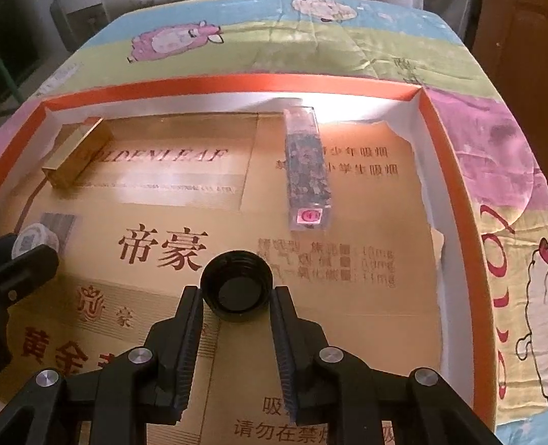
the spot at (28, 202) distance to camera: 17 centimetres
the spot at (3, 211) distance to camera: 17 centimetres
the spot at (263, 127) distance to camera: 20 centimetres
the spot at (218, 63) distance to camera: 26 centimetres
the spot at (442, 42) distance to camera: 30 centimetres
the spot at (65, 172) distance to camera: 17 centimetres
